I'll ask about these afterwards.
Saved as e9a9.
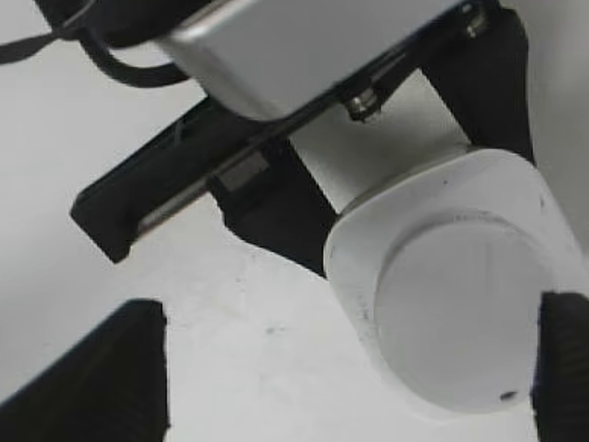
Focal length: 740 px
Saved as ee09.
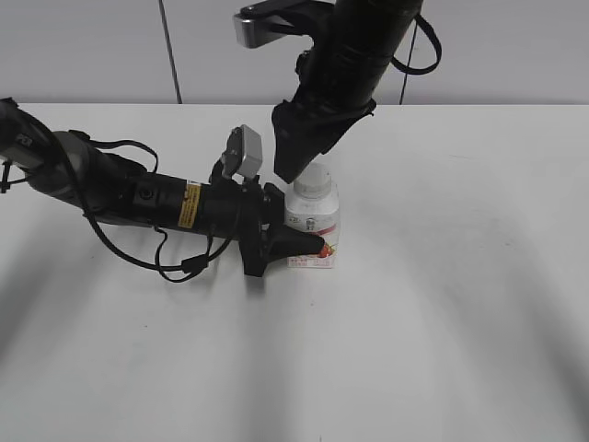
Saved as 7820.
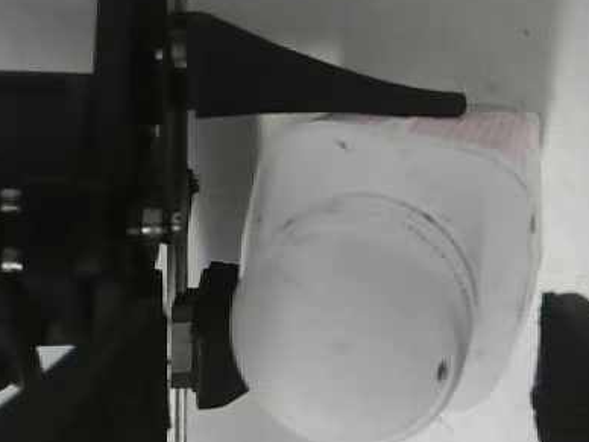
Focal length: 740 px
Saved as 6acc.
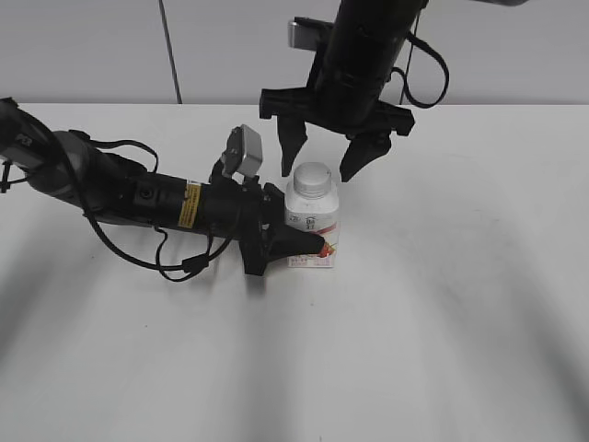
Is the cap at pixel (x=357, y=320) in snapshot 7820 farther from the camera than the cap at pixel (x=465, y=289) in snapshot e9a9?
No
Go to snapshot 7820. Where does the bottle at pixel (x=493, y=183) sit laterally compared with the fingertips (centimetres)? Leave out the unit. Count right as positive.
2.6
